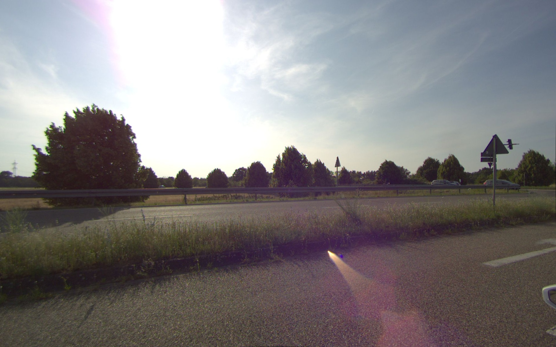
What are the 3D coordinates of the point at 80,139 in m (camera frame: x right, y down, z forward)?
(-12.04, -2.11, 17.19)

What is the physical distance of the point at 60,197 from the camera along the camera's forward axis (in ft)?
47.9

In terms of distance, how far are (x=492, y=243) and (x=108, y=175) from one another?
17.4 meters

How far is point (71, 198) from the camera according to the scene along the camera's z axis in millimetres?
14741

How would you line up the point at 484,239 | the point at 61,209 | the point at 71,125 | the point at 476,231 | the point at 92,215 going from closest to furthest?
the point at 484,239, the point at 476,231, the point at 92,215, the point at 61,209, the point at 71,125

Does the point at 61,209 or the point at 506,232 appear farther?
the point at 61,209

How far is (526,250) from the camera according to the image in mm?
5731

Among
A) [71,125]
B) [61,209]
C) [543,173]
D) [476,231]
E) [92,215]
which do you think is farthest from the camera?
[543,173]

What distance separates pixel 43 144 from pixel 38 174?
7.84 ft

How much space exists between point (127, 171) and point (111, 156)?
4.73 feet

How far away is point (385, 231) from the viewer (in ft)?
22.5

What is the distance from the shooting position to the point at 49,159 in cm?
1397

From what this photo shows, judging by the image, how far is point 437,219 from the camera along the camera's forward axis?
8.04 metres

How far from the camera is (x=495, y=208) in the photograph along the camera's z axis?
9.96 m

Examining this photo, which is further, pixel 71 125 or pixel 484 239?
pixel 71 125

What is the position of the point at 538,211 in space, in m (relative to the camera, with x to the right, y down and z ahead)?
(9.90, 1.31, 10.94)

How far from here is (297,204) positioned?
13.2 meters

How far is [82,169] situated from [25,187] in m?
2.96

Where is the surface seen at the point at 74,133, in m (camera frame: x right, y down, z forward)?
(-11.31, -2.21, 15.66)

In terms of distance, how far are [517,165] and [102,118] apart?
244 feet

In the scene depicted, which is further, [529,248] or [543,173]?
[543,173]

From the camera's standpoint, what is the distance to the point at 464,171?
68.5m

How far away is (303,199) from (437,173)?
66.3 metres
